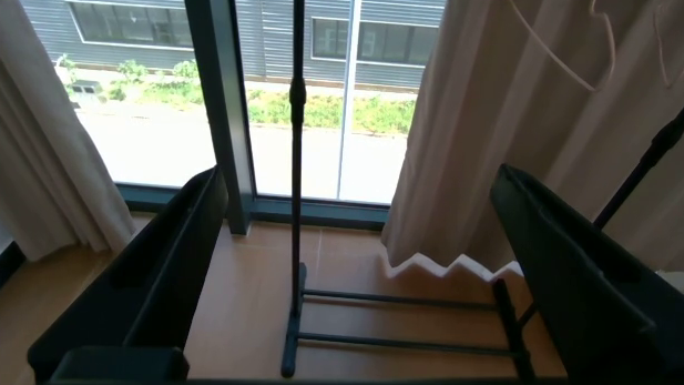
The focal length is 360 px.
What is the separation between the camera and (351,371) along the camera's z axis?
3.859 feet

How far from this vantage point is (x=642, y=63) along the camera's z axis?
904 mm

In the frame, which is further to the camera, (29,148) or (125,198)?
(125,198)

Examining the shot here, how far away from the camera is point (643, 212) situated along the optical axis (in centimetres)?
120.8

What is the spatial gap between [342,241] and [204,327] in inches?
24.34

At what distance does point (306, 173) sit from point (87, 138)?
0.772m

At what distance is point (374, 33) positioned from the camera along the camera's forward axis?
43.78 inches

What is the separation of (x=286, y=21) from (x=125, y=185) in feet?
3.420

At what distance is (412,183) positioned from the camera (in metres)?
1.150

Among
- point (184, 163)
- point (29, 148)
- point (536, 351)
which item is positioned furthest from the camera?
point (184, 163)

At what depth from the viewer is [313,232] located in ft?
5.129

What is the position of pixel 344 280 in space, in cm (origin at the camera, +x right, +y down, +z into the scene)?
(0.7, 33.7, 140.8)

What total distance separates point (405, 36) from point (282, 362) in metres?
1.095

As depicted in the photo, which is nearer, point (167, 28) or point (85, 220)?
point (167, 28)

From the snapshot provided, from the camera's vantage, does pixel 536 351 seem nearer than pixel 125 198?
Yes

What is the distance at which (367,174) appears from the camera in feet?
4.945

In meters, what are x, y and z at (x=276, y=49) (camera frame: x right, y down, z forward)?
(-0.212, -0.464, 1.169)

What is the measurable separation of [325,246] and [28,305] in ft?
3.520

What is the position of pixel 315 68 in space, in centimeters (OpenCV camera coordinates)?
(-8.9, -41.3, 120.2)

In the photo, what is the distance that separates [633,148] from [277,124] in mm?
1124

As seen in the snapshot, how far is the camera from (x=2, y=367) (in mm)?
1087

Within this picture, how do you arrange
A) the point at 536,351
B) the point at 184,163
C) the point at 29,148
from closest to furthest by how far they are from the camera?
the point at 29,148
the point at 536,351
the point at 184,163

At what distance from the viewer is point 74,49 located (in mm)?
1175
